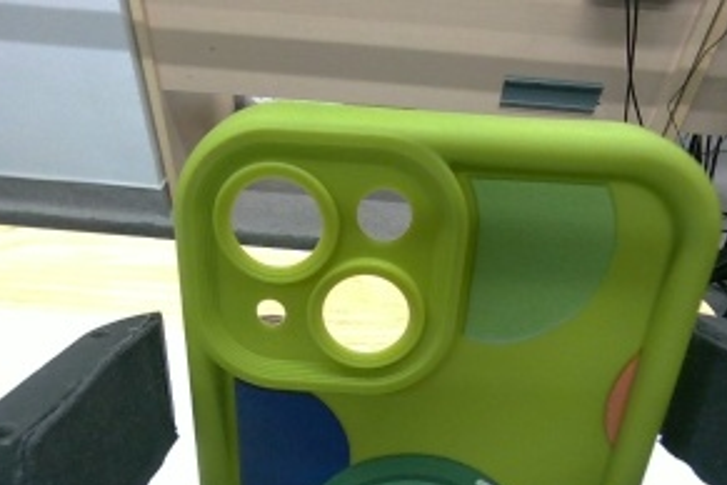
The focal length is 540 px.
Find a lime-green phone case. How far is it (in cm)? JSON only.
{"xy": [440, 376], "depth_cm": 8.6}
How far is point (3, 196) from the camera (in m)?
1.447
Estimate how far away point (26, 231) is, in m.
0.336
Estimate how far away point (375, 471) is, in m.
0.094
